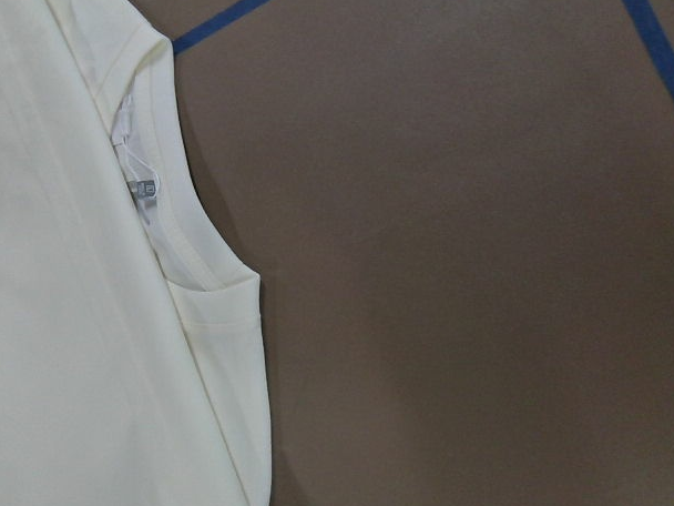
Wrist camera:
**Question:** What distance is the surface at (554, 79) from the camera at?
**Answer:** 259 mm

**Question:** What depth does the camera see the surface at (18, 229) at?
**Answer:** 355 mm

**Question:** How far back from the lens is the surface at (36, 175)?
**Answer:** 351 mm

